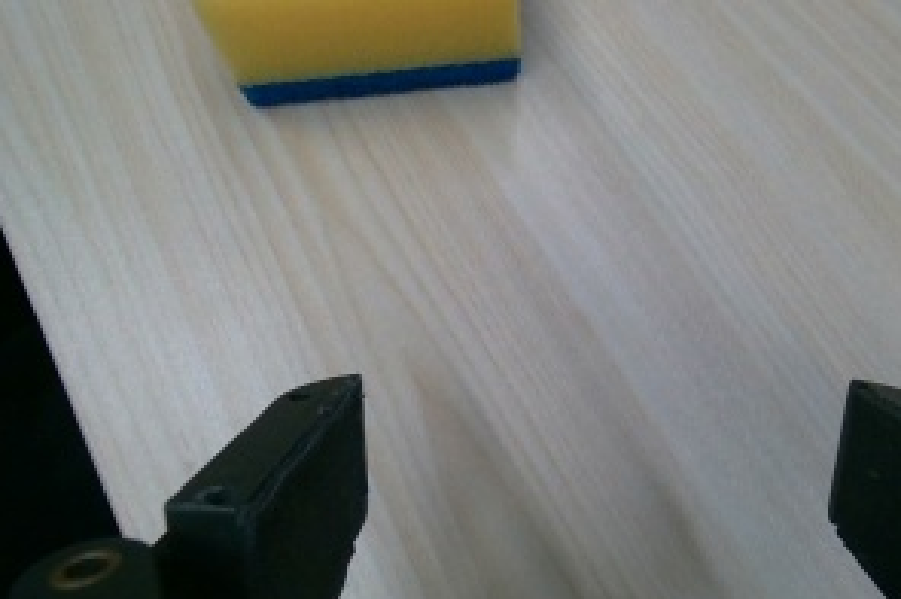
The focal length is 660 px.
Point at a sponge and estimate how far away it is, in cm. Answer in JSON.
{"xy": [308, 50], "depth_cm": 14.7}
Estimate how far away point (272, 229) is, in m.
0.157
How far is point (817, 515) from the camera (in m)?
0.138
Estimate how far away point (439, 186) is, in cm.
16.1
